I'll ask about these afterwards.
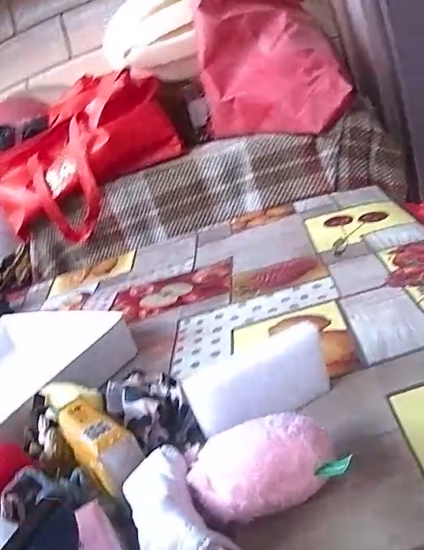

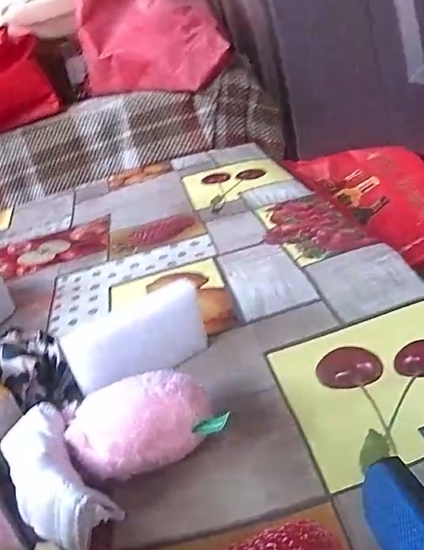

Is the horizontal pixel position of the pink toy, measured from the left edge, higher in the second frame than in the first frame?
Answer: no
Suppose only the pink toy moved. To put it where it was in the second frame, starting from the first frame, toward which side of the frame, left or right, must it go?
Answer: left
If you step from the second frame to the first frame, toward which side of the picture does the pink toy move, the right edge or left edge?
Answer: right edge
